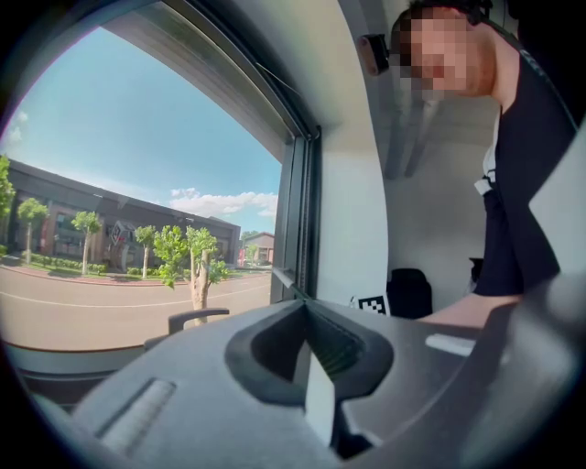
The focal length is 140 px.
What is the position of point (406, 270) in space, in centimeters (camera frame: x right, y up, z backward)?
(84.2, -29.9, -91.0)

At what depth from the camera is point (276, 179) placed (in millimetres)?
574

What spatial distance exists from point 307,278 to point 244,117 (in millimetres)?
656

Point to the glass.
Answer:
[138, 202]

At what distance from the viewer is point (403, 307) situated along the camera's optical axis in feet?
2.568

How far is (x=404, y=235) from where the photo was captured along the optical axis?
3.478 ft

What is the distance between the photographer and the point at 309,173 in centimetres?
53.4

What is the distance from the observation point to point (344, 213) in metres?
0.497

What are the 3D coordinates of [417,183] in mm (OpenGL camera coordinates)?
(1118, 468, -1047)

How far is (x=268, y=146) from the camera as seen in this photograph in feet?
1.750

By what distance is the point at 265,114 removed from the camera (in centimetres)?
45.2

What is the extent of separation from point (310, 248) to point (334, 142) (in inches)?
19.30

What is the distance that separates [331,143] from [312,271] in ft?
1.866

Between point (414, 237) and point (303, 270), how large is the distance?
1.129m

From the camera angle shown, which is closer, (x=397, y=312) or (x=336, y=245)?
(x=336, y=245)

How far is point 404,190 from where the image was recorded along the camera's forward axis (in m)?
1.107

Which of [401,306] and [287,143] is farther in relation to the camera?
[401,306]

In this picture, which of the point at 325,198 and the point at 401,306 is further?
the point at 401,306
